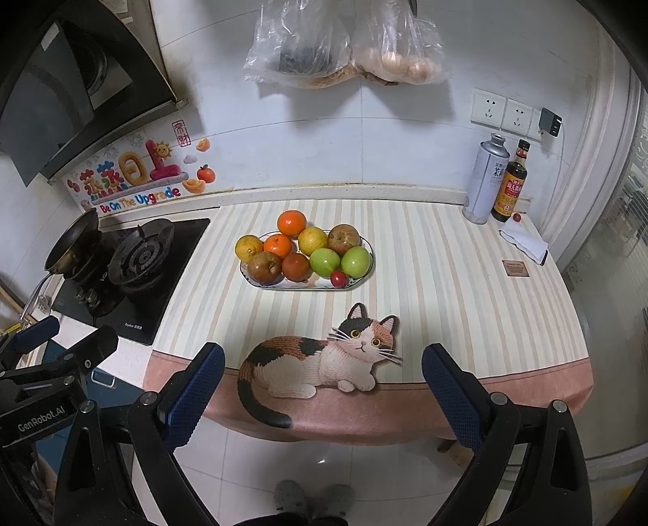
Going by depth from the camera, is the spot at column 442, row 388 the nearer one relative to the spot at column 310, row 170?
yep

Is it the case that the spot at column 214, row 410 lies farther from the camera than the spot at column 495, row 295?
nope

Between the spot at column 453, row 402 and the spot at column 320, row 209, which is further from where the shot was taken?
spot at column 320, row 209

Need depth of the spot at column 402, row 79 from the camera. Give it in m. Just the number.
0.325

